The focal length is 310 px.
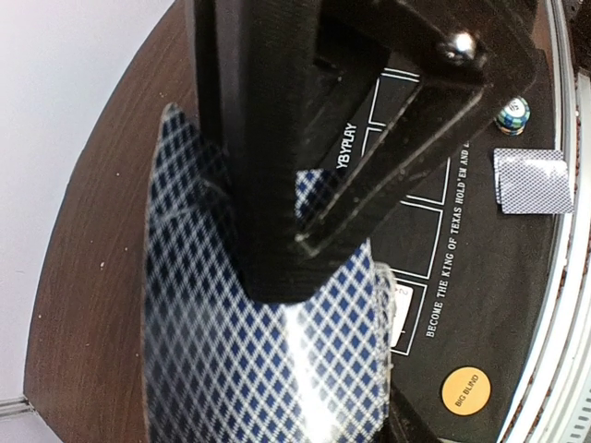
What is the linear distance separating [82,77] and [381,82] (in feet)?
1.63

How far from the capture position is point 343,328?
0.209ft

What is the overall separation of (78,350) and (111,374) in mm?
82

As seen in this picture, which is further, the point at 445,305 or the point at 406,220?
the point at 406,220

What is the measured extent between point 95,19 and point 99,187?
1.015 ft

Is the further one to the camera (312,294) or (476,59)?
(312,294)

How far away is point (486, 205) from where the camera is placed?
0.931ft

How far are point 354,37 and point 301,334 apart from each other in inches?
3.34

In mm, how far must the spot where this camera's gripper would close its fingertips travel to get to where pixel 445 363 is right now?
230

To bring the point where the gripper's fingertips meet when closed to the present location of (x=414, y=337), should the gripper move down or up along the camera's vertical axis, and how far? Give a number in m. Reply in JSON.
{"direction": "down", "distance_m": 0.051}

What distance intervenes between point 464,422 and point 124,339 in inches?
16.50

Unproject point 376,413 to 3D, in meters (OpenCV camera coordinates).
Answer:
(0.016, 0.042, 0.061)

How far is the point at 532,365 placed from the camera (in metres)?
0.24

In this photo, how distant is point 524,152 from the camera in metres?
0.27

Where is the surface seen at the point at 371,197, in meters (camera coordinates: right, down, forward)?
(0.014, -0.007, 0.061)

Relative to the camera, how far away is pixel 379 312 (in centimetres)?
6.6

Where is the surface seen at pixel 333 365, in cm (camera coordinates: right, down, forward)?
(0.6, 2.8, 6.1)

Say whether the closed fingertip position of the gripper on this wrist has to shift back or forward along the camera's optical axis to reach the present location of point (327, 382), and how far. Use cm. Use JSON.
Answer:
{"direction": "back", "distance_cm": 3.4}

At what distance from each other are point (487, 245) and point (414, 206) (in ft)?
0.28

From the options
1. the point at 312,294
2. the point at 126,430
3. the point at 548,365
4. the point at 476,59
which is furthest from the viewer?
the point at 126,430

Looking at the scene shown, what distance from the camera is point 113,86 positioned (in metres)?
0.47

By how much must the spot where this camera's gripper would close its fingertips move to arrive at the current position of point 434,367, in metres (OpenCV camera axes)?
(0.126, 0.081, 0.170)

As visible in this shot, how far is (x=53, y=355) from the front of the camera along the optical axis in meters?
0.38

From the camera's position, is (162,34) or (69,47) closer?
(69,47)

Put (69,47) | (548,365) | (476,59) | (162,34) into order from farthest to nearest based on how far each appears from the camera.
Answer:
(162,34), (69,47), (548,365), (476,59)

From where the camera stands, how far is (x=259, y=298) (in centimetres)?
6.4

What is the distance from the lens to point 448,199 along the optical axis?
29.5 centimetres
